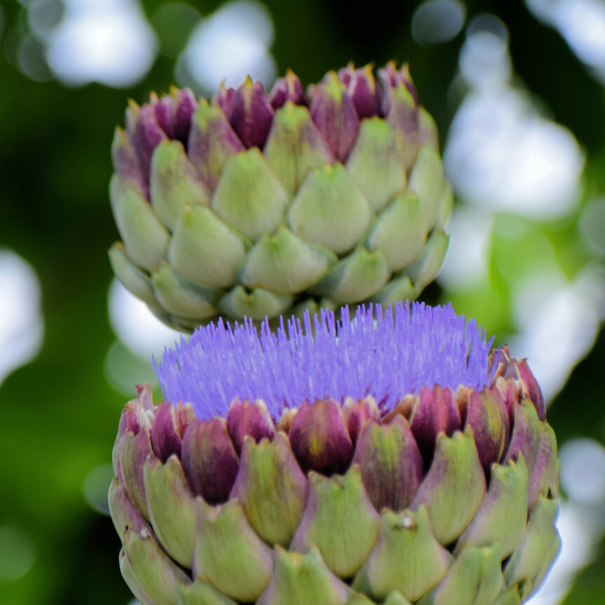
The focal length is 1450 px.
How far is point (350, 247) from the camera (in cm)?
44.8
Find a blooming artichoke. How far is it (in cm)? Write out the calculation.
Position in the image: (335, 489)
Edge pixels: (113, 514), (558, 465)
Apparent size = √((558 - 113)² + (514 - 465)²) = 448 px
Real size ≈ 11.8 cm
Depth = focal length · real size / apparent size = 1450 · 11.8 / 448 = 38.2 cm
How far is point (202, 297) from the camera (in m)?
0.456
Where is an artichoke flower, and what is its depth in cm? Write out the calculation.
Position in the image: (279, 198)
Edge pixels: (115, 218), (442, 175)
Apparent size = √((442 - 115)² + (218 - 175)²) = 330 px
Real size ≈ 10.2 cm
Depth = focal length · real size / apparent size = 1450 · 10.2 / 330 = 44.8 cm
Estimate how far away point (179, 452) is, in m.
0.390
